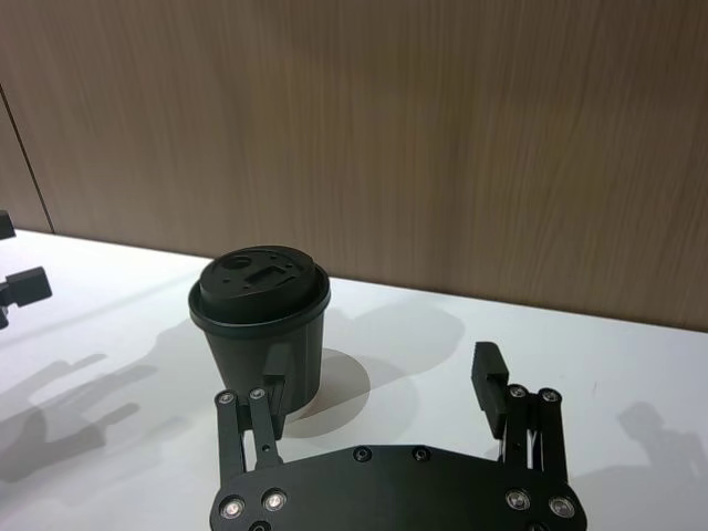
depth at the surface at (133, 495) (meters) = 0.258
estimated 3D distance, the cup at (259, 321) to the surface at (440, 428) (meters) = 0.147
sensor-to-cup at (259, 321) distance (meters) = 0.248
